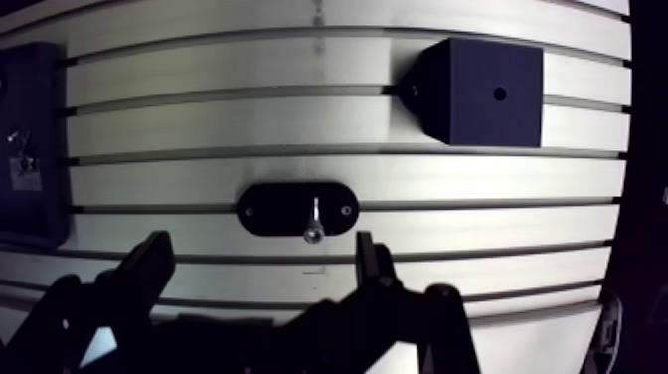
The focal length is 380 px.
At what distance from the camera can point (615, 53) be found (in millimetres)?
290

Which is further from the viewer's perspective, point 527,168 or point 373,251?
point 527,168

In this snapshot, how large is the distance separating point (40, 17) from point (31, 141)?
132 millimetres

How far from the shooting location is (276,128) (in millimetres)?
313

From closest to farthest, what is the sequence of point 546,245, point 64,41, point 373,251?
point 373,251
point 64,41
point 546,245

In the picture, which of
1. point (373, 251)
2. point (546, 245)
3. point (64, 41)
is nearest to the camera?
point (373, 251)

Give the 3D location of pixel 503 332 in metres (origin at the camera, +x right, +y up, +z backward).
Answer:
(0.186, -0.145, -0.361)

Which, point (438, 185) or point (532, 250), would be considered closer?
point (438, 185)

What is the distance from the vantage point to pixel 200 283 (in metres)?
0.35

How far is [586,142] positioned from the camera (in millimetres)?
316

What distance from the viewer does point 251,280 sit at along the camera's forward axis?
350mm

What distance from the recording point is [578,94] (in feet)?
0.99

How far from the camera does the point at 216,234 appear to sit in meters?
0.34

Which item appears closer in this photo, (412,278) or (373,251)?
(373,251)

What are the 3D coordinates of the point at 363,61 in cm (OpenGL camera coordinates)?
(2.7, 11.2, -29.9)

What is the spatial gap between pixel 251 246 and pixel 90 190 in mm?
175

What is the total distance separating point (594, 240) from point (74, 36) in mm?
583

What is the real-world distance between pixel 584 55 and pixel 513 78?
0.15m

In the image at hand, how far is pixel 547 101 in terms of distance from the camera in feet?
1.02

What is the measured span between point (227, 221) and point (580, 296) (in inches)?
15.60

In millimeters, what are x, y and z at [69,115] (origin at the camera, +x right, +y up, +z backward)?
(-262, 82, -311)

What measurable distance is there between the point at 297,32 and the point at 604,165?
33.3 centimetres

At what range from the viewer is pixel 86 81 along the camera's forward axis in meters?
0.30
